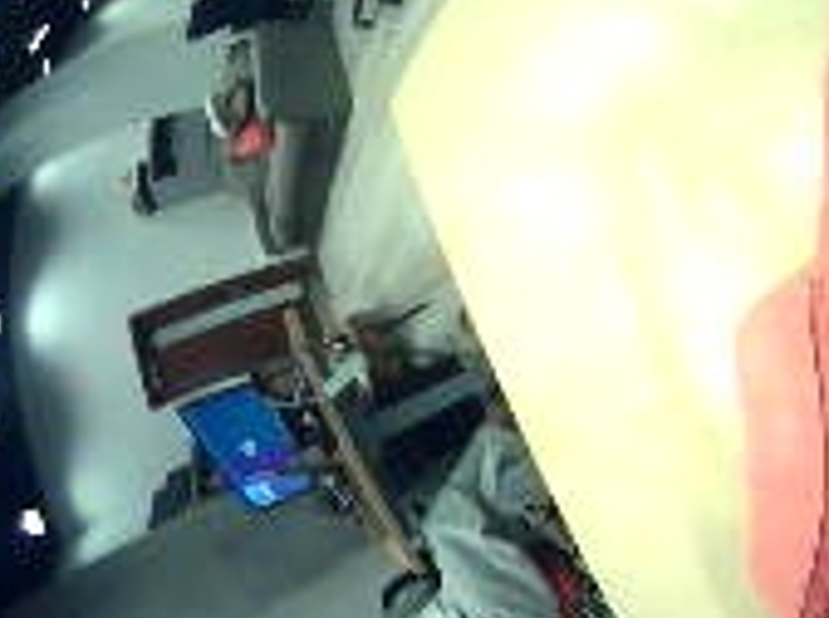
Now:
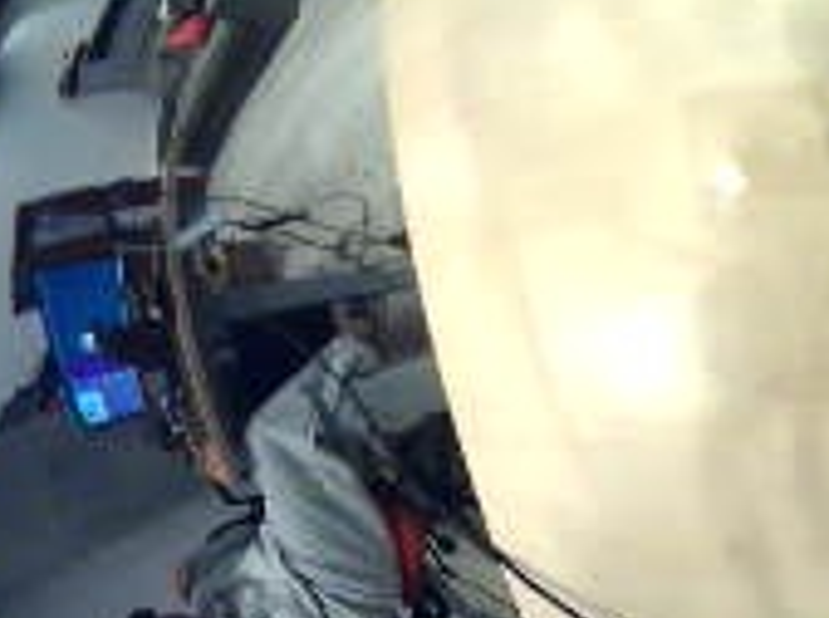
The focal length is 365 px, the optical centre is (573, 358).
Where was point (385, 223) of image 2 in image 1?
hidden
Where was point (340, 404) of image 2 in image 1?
[499, 494]
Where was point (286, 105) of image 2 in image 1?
[375, 190]
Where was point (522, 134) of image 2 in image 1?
[637, 494]
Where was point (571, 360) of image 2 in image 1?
[689, 614]
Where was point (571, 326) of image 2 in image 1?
[687, 601]
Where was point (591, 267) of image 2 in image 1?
[698, 581]
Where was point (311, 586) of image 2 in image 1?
out of view
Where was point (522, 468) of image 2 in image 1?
out of view
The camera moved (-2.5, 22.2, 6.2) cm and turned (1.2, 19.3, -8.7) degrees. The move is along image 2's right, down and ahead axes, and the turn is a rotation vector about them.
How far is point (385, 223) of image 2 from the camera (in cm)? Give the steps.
In image 1: hidden, so can't triangulate
Depth by eye: about 130.9 cm
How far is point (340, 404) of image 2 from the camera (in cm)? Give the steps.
In image 1: (499, 494)
Lens distortion: too large to triangulate
Depth by eye: about 73.0 cm
